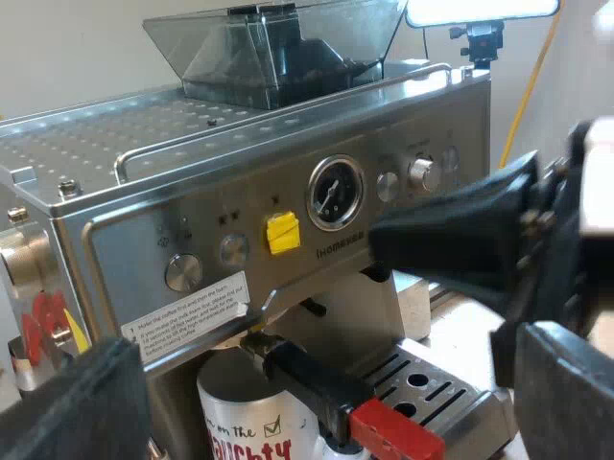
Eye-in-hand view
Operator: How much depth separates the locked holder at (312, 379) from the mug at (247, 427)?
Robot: 0.073 m.
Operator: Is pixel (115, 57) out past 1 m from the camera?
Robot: No.
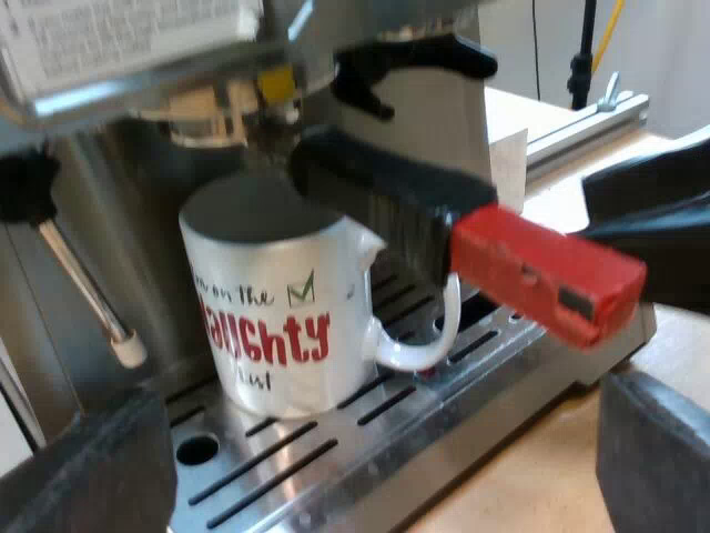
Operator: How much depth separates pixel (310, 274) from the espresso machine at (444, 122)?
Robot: 0.129 m.
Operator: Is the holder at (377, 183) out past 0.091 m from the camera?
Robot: Yes.
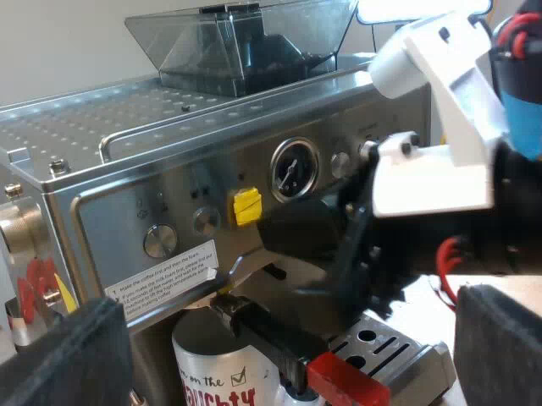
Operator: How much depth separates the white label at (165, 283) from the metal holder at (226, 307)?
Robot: 0.059 m.
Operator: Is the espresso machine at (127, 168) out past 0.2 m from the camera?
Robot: Yes.
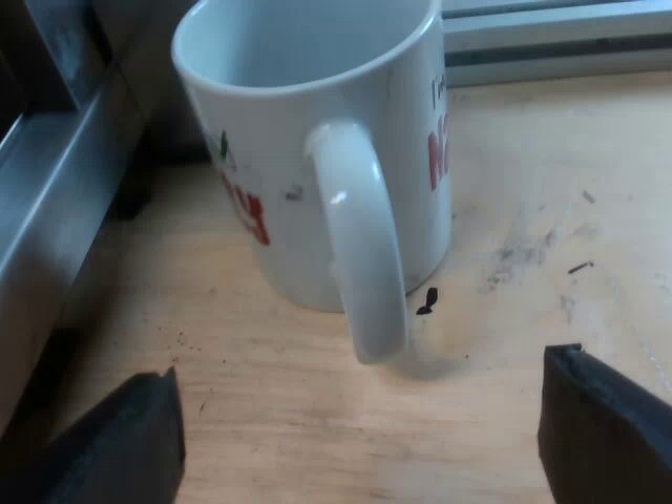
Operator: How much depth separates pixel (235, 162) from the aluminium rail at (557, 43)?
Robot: 0.106 m.
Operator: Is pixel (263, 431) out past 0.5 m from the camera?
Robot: No.
